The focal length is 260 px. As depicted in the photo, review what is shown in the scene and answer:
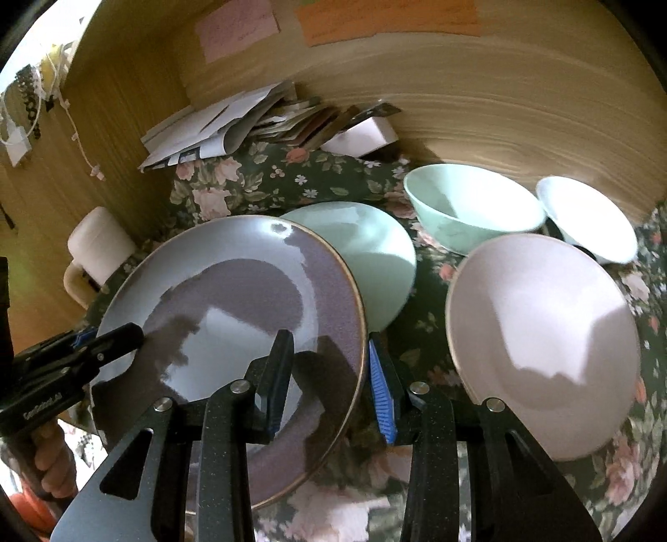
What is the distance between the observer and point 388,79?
225mm

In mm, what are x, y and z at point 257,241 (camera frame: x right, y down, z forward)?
(-48, -25, 176)

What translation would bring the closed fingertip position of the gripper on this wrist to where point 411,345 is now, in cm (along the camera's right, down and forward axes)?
(6.0, 1.2, 4.3)

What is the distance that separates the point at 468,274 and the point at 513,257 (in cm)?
4.8

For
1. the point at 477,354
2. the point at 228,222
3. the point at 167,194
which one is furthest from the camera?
the point at 167,194

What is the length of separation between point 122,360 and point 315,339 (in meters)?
0.152

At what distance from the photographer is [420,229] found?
244 mm

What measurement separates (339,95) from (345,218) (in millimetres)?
167

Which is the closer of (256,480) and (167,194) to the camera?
(256,480)

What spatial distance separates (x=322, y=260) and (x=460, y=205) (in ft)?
0.660

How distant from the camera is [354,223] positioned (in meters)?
0.264

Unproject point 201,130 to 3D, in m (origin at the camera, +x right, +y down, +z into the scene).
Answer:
(-0.140, -0.164, 0.230)

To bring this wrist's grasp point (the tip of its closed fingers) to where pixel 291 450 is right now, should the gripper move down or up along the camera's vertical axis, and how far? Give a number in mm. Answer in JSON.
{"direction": "down", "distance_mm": 36}

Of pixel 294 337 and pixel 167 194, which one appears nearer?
pixel 294 337

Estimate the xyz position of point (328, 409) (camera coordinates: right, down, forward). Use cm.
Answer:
(0.1, 5.6, 9.9)

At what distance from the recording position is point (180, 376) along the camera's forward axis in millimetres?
137

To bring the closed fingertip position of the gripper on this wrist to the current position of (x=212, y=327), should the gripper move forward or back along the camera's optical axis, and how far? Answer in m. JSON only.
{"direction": "forward", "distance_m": 0.027}

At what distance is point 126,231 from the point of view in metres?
0.296

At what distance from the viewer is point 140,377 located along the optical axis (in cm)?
13.6

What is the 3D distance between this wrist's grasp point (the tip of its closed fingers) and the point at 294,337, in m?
0.019

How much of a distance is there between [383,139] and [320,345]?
209 millimetres

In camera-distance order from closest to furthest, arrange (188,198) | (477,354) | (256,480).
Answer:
(256,480) < (477,354) < (188,198)

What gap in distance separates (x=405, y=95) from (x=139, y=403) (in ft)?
1.251

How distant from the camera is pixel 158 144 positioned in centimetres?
30.8

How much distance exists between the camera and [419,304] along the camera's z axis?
0.633ft

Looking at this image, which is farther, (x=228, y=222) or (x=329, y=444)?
(x=228, y=222)

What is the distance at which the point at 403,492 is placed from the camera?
10.8cm
